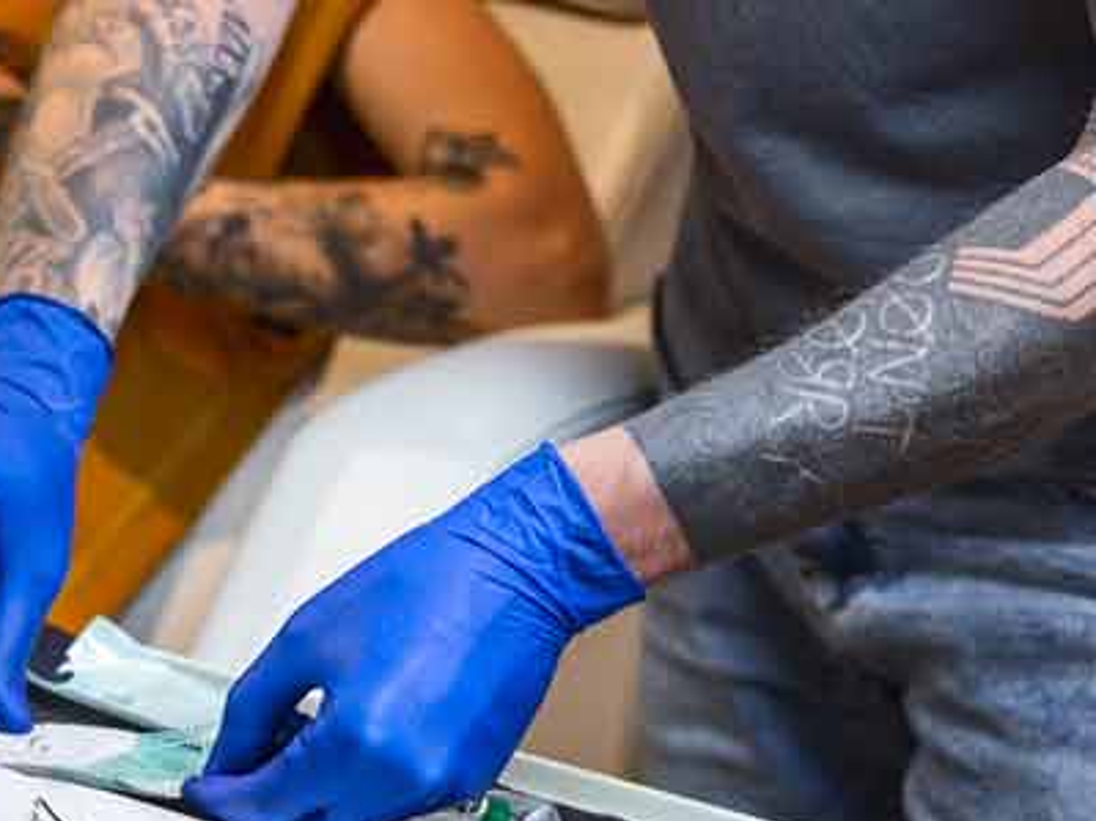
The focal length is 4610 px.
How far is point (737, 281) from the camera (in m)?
1.84
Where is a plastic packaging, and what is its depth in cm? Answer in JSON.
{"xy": [190, 734], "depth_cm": 162.8}
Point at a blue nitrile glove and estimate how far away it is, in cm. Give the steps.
Position in the image: (416, 665)
Edges: (223, 819), (591, 512)
Apparent size = √((591 - 223)² + (819 - 512)²) = 479 px
Physical size ≈ 16.4 cm
Distance = focal length × physical size / apparent size = 4610 × 16.4 / 479 = 157.8 cm
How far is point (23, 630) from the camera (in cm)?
168.1
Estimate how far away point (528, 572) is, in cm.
160.0
